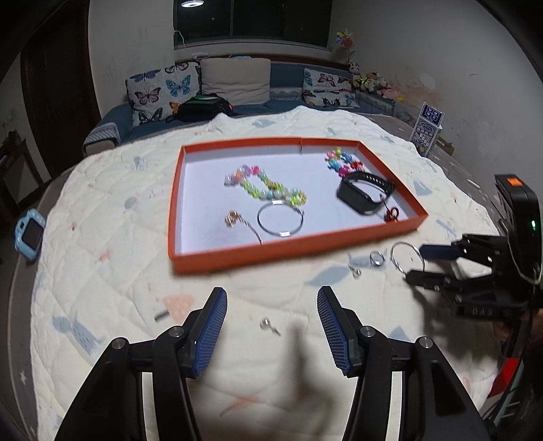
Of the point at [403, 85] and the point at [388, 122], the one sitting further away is the point at [403, 85].
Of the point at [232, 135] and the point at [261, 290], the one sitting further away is the point at [232, 135].
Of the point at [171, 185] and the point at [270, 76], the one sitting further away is the point at [270, 76].
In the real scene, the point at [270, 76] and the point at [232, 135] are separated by 1.733 meters, point to point.
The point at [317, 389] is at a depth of 0.122 meters.
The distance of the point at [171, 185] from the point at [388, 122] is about 0.699 meters.
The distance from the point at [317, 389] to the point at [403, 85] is 2.447 meters.
